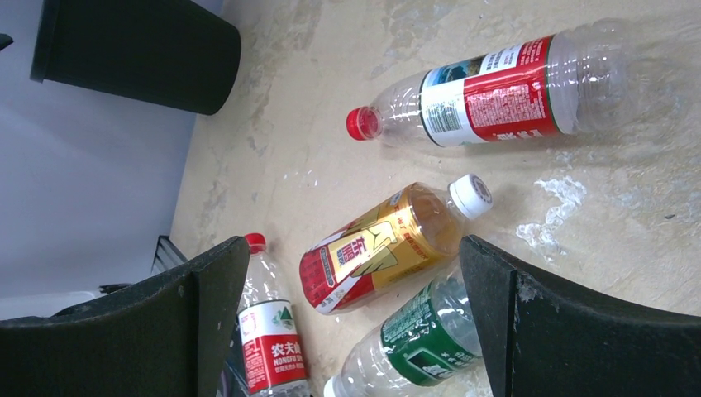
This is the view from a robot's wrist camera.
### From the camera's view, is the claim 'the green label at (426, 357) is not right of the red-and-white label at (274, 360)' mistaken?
yes

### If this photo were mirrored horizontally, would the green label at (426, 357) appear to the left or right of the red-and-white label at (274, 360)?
left

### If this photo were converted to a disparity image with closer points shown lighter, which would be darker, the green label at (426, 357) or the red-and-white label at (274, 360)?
the red-and-white label

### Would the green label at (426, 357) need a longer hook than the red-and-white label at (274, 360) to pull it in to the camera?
no

